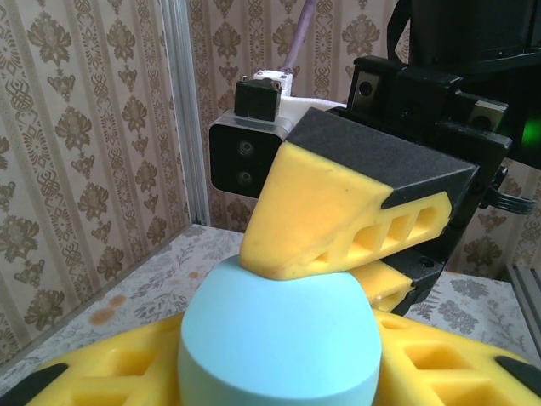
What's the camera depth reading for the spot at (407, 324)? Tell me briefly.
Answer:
Estimated at 7.6cm.
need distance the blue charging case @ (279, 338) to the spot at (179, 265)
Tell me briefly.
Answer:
Roughly 67.3cm in a straight line.
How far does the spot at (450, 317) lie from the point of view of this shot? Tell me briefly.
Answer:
The depth is 53.9cm.
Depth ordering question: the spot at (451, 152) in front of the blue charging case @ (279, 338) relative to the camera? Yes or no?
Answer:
No
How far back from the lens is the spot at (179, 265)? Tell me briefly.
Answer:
69.6cm, roughly.
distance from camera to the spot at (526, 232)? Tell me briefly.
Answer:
Maybe 62.2cm.
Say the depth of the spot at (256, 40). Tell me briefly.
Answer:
The spot at (256, 40) sits about 68.2cm away.
